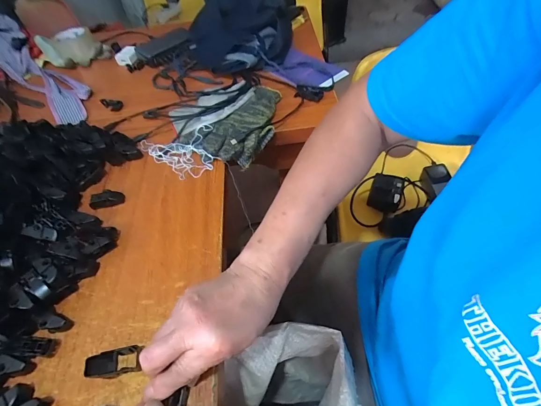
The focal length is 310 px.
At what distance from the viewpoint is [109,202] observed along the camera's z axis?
0.433 m

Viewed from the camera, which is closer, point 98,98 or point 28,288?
point 28,288

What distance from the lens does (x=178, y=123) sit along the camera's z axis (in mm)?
512

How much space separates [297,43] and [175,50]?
31.1cm

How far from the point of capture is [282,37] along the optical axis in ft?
2.261

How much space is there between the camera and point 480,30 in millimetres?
217

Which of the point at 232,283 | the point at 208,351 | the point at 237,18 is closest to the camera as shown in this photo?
the point at 208,351

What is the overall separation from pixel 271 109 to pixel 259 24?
255 mm

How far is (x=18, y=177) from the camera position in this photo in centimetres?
41.1

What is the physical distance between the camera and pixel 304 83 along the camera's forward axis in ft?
1.918

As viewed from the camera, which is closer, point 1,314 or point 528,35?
point 528,35

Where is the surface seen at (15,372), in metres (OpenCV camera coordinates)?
(-0.253, 0.168, 0.304)

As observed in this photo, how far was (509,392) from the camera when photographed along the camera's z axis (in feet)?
0.620

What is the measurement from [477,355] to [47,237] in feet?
1.521

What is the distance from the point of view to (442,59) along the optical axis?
0.812 feet

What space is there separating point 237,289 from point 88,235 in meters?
0.241

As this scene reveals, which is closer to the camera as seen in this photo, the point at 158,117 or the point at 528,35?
the point at 528,35

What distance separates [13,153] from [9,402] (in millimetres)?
339

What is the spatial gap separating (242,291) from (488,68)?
259mm

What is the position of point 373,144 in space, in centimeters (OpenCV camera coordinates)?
(10.9, -6.3, 32.7)

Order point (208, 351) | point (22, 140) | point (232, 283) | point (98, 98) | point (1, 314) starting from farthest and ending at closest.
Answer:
point (98, 98)
point (22, 140)
point (1, 314)
point (232, 283)
point (208, 351)

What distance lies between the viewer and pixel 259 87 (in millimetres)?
567

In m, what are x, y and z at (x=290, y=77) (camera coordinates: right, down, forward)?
(0.039, -0.246, 0.602)
